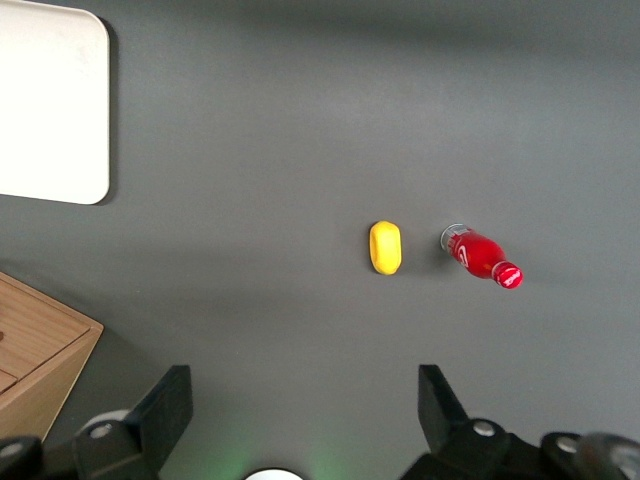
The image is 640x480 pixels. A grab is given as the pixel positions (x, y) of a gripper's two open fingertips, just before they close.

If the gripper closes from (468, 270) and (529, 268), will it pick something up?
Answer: Yes

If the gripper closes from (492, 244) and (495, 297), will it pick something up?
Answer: Yes

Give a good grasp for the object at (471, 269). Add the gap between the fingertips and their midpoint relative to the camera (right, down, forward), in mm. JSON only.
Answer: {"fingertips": [[483, 284], [508, 251]], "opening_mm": 49, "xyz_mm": [204, 33, 457]}

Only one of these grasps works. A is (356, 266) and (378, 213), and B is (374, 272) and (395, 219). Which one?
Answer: B

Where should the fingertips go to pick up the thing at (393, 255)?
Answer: [[363, 246], [404, 245]]

